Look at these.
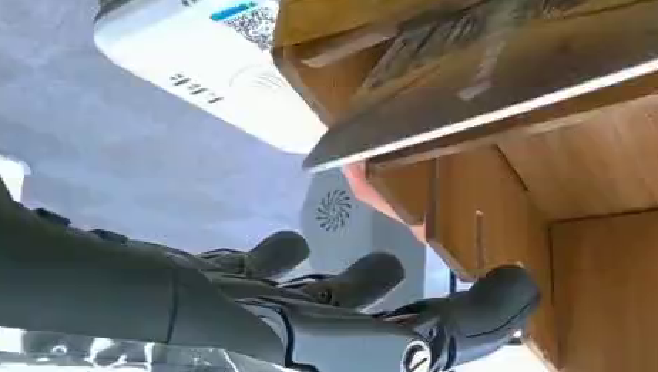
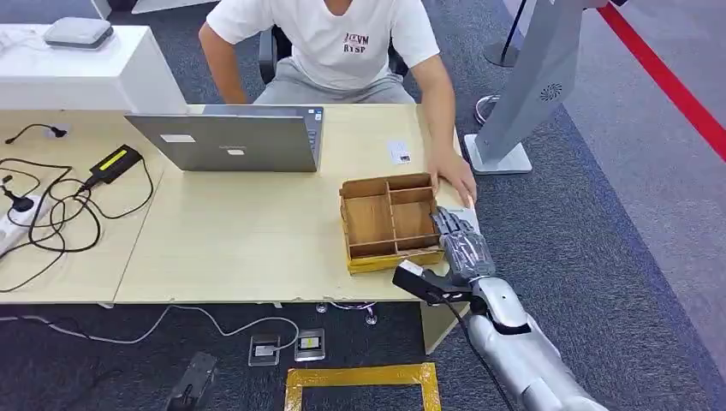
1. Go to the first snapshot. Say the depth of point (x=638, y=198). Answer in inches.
7.5
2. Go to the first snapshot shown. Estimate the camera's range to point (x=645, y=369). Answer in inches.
7.0
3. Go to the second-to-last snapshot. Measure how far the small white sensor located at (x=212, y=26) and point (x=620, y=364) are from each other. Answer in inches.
6.4
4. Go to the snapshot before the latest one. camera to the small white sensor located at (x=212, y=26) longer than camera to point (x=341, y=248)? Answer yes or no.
no
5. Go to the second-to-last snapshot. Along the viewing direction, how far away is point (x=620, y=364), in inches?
7.2
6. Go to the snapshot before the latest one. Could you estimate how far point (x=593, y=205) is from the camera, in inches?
7.9
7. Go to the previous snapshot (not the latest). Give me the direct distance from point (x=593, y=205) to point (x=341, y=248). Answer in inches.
42.9
